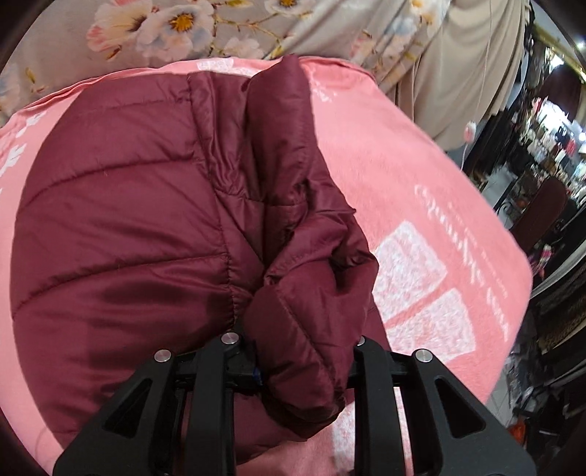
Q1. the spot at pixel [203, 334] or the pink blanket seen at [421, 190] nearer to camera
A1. the spot at pixel [203, 334]

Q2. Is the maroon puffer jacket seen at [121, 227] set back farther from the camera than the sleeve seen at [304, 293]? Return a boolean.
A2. true

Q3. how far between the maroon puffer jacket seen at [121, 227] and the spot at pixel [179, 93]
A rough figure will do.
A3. about 14 centimeters

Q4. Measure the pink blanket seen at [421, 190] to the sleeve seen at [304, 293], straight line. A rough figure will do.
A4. about 33 centimeters

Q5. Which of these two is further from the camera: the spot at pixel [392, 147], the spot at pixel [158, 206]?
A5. the spot at pixel [392, 147]

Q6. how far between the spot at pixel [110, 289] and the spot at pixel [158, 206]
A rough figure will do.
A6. about 7 centimeters

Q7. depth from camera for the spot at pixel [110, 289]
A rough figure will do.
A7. about 11 centimeters

